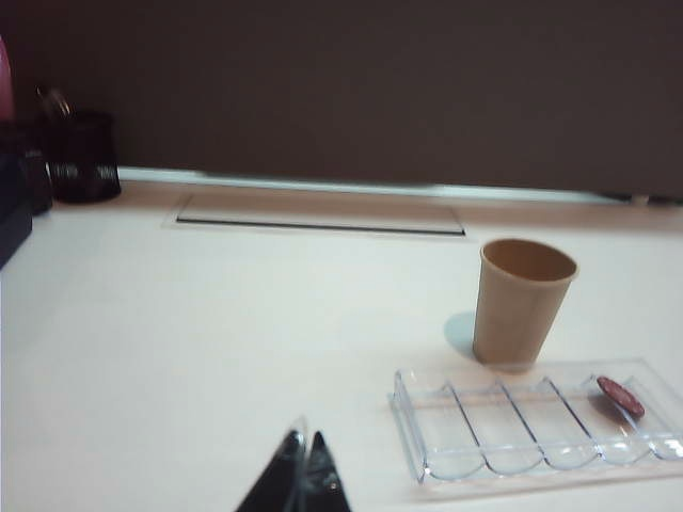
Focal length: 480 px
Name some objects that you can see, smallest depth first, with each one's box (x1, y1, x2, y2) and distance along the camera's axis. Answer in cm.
1. clear plastic tray: [391, 359, 683, 483], 34.7 cm
2. brown paper cup: [473, 239, 577, 365], 34.8 cm
3. dark red oval object: [597, 377, 645, 418], 36.9 cm
4. black pen holder: [41, 111, 121, 203], 59.8 cm

